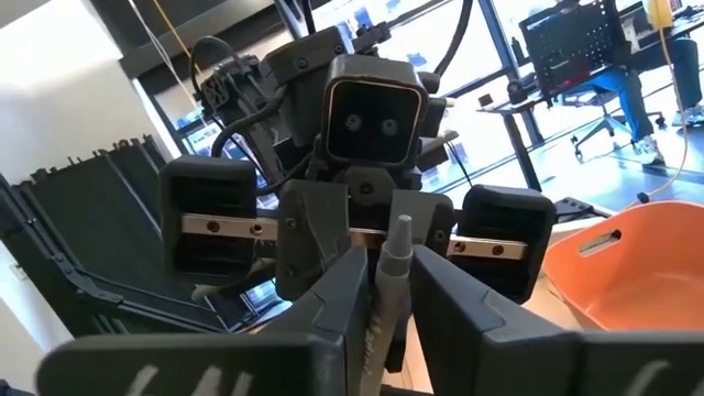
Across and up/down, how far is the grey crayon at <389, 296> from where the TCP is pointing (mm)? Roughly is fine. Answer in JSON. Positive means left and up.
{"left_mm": 2, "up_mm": -3}
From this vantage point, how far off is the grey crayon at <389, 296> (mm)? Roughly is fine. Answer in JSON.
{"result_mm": 96}
